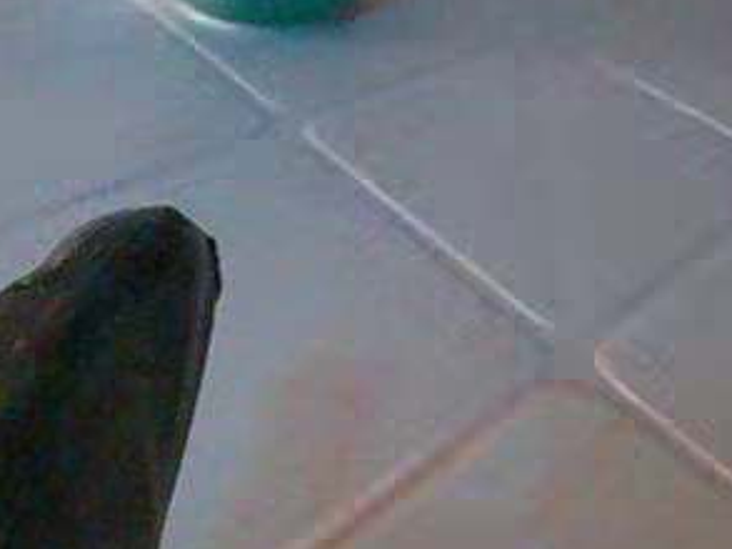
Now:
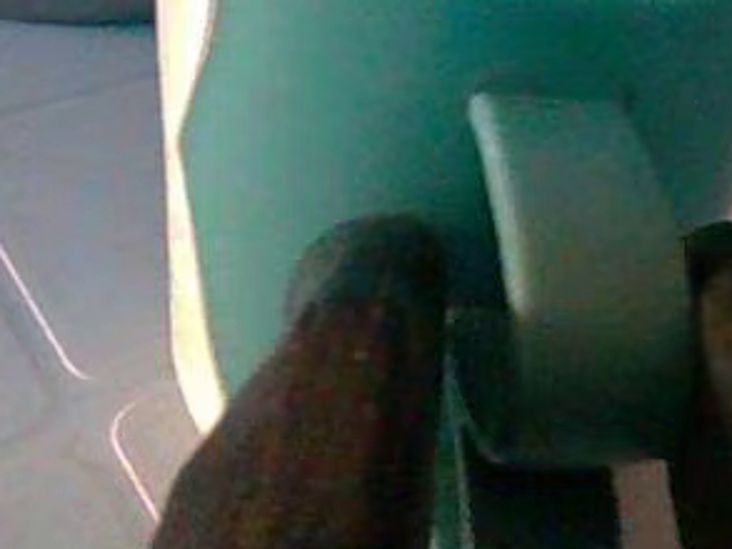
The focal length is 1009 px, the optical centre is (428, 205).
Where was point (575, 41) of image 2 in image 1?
out of view
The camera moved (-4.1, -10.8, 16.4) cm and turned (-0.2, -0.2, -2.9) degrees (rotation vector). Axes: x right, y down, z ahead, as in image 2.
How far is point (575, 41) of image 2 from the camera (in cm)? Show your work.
Match in image 1: out of view, so can't triangulate
Depth ~ 9.4 cm
